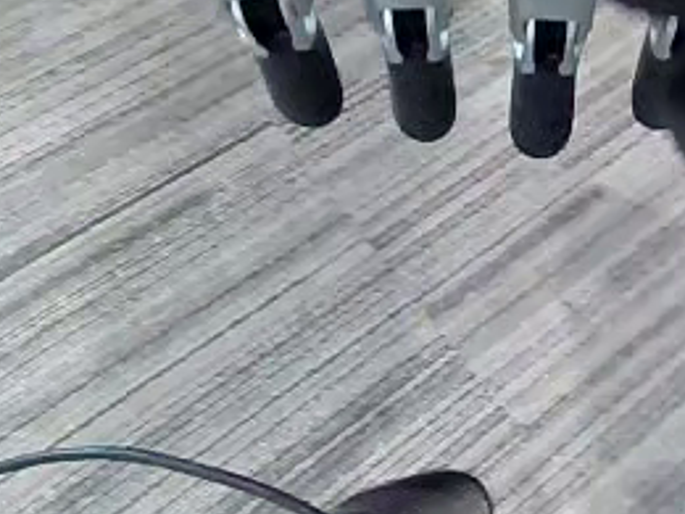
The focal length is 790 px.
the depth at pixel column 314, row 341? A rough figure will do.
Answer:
0.57 metres
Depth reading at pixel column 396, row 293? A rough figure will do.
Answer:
0.58 metres
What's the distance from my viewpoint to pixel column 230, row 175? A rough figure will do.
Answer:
0.61 metres
